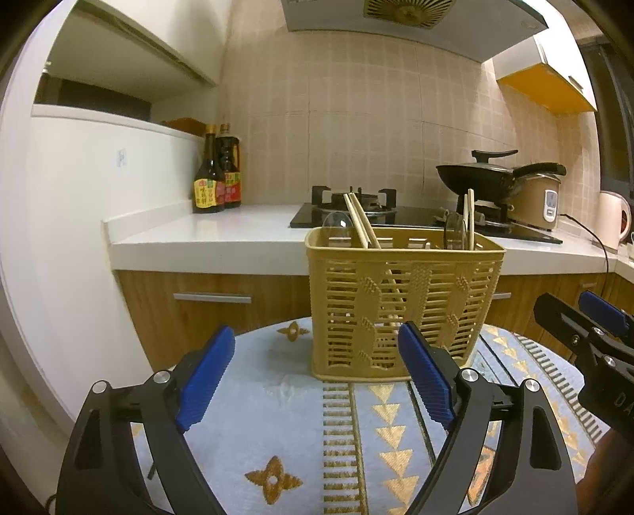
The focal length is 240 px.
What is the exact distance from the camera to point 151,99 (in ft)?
2.181

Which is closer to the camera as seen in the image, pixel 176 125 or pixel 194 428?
pixel 194 428

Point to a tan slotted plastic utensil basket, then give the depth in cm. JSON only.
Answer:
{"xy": [400, 305], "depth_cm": 19.5}

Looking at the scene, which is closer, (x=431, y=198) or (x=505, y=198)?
(x=505, y=198)

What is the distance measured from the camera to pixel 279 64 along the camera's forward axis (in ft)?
2.312

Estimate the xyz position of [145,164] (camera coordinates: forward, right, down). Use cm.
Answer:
(42.0, -39.2, -22.3)

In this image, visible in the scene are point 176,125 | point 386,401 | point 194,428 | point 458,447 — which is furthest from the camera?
point 176,125

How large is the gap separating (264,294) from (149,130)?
47.6cm

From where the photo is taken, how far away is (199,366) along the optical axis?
7.7cm

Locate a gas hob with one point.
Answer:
(411, 216)

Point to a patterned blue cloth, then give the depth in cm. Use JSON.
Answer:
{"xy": [277, 400], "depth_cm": 21.0}

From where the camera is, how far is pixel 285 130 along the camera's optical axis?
79.9cm

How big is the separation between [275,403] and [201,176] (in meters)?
0.629

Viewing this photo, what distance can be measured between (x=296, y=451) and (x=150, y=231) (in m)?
0.477

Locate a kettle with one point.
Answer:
[612, 218]

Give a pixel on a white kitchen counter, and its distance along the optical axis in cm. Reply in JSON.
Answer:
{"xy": [206, 237], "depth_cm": 34.9}

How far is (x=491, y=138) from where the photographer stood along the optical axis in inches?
30.30

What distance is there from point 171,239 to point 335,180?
0.652 meters

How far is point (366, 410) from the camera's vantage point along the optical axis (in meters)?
0.195

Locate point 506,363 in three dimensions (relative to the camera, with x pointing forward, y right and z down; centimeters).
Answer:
(21.7, 23.6, 12.5)

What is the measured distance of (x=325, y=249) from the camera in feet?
0.603

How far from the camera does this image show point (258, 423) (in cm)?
18.2
